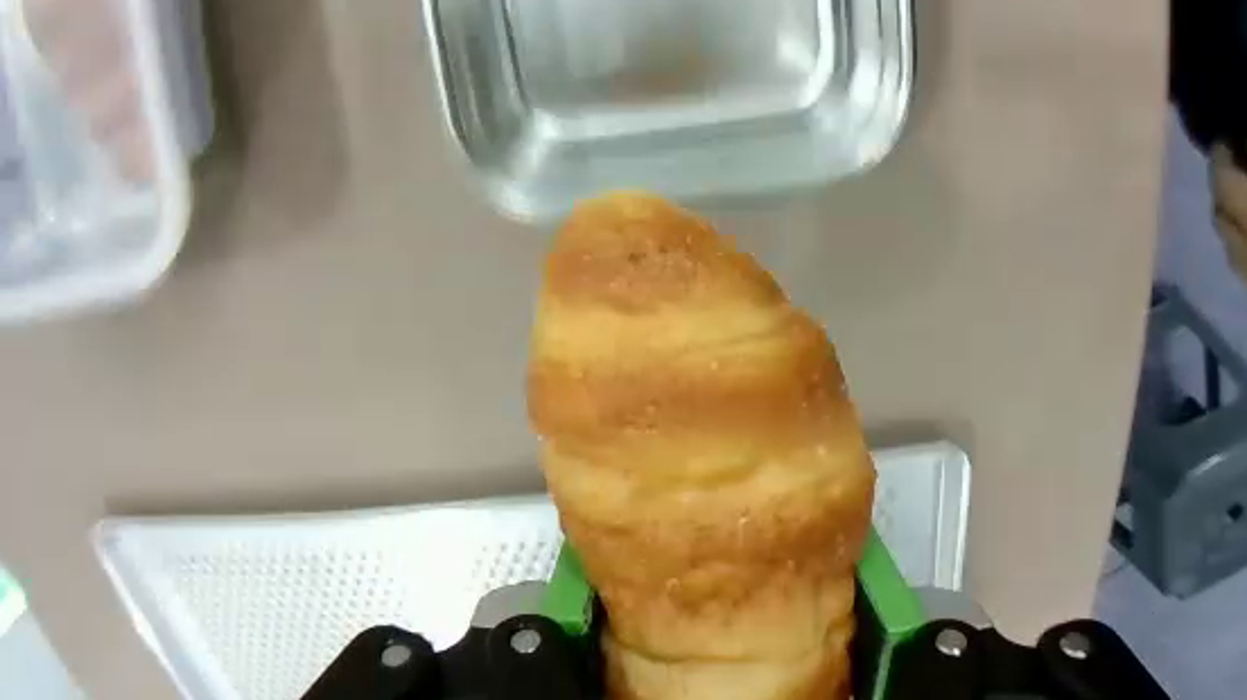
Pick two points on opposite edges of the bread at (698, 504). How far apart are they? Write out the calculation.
Real size ~ 4.4 cm
Endpoints: (566, 534), (870, 466)
Apparent size = sqrt((870 - 566)**2 + (534 - 466)**2) = 312 px
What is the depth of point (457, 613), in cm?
34.1
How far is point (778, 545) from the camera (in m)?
0.104
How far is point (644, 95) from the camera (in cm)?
26.0
